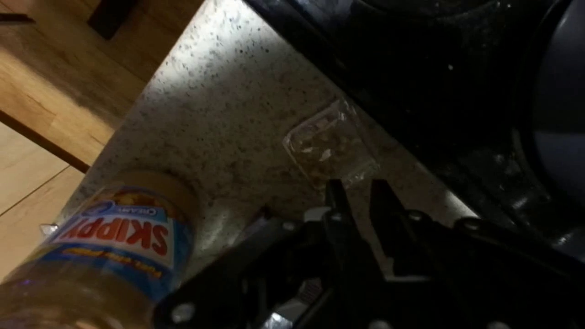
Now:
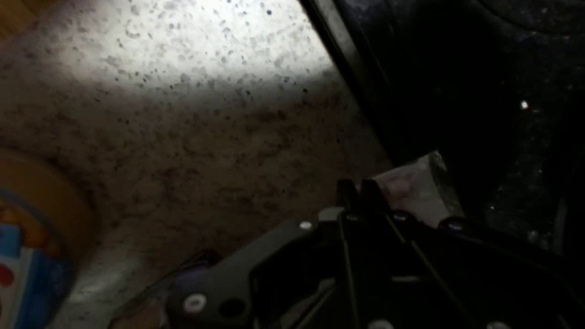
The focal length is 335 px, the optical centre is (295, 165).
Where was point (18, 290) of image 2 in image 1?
[171, 235]
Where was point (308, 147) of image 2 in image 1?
[317, 129]
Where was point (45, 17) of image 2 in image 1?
[148, 92]
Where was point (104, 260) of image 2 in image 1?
[209, 227]
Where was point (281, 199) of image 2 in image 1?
[308, 168]
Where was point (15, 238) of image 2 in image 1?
[164, 211]
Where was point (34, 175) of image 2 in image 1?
[162, 181]
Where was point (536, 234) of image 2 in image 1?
[502, 156]
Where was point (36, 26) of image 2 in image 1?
[145, 98]
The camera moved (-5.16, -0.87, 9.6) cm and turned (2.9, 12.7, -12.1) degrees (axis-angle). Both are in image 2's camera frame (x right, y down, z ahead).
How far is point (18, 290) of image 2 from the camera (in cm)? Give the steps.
Match in image 1: (171, 235)
Lens distortion: small
With the camera's turn undone = (171, 235) rotated by (-2.9, -12.7, 12.1) degrees = (60, 223)
Parallax in y = 223 - 290 = -67 px
Pixels from centre = 223 - 165 = 58 px
Depth = (focal length * move down - pixels from centre * move ahead) / parallax = (335 * (-0.87) - 58 * 9.6) / (-67) = (-291.45 - 556.8) / (-67) = -848.25 / (-67) = 12.7 cm
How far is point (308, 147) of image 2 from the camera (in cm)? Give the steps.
Match in image 1: (317, 129)
Lens distortion: small
With the camera's turn undone = (317, 129) rotated by (-2.9, -12.7, 12.1) degrees = (248, 143)
Parallax in x = 248 - 308 = -60 px
Pixels from centre = 248 - 295 = -47 px
Depth = (focal length * move right - pixels from centre * move ahead) / parallax = (335 * (-5.16) - (-47) * 9.6) / (-60) = (-1728.6 - (-451.2)) / (-60) = -1277.4 / (-60) = 21.3 cm
